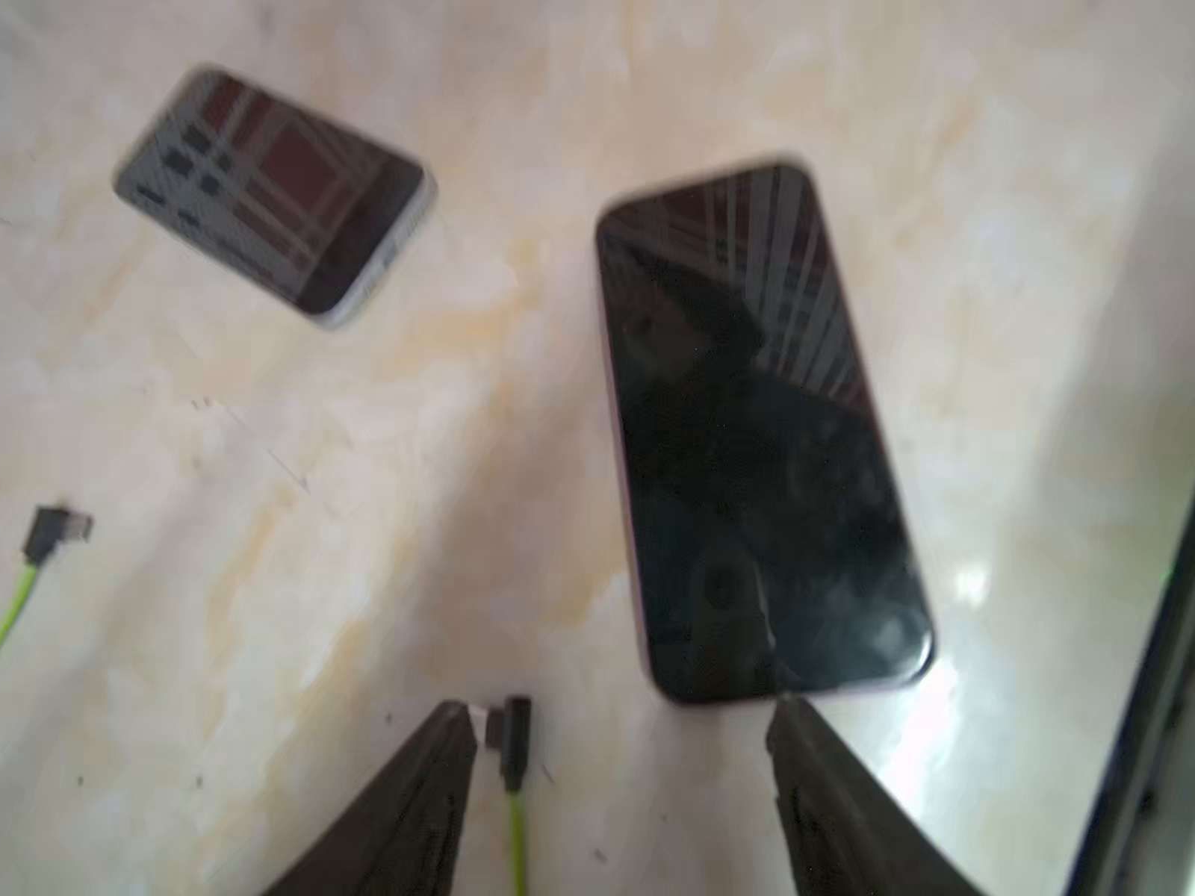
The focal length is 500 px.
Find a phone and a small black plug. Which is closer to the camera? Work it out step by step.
Phone: pixel (278, 191), depth ≈ 21.0 cm
Small black plug: pixel (59, 524), depth ≈ 18.7 cm
Depths: 18.7 < 21.0
Closer: small black plug
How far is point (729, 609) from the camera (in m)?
0.133
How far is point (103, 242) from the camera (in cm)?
23.1
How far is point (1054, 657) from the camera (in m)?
0.122
